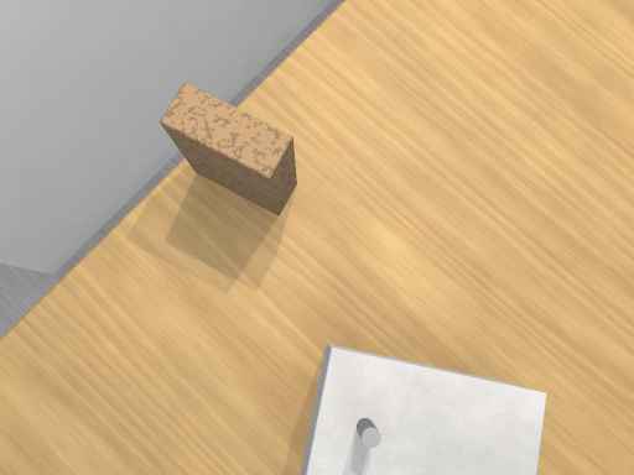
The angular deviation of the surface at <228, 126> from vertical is 90 degrees.
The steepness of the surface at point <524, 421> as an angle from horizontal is 0 degrees.
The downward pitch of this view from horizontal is 80 degrees.
